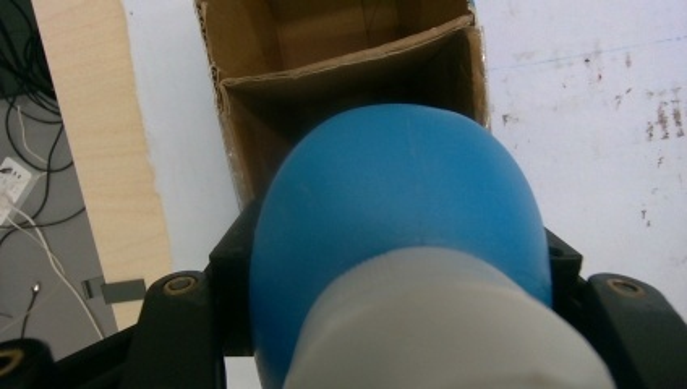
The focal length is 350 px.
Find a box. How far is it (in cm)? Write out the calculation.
Position in the image: (276, 75)
Endpoints: (218, 102), (480, 47)
Apparent span = sqrt((480 - 218)^2 + (102 - 47)^2) = 268 px
Real span: about 9.7 cm
Distance from the camera = focal length * real span / apparent span = 350 * 9.7 / 268 = 12.7 cm
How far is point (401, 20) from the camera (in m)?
0.267
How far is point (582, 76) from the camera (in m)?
0.277
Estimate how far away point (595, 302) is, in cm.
7.5
